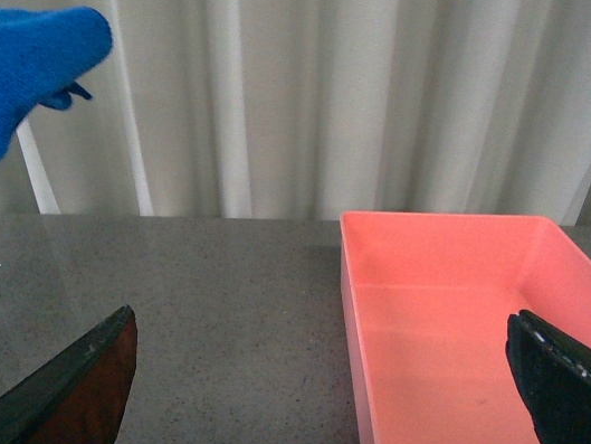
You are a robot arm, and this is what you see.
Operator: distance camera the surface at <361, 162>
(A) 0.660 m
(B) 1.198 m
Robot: (A)
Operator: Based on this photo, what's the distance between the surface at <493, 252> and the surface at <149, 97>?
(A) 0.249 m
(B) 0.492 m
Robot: (B)
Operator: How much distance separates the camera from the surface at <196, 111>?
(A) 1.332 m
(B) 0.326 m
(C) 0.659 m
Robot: (C)
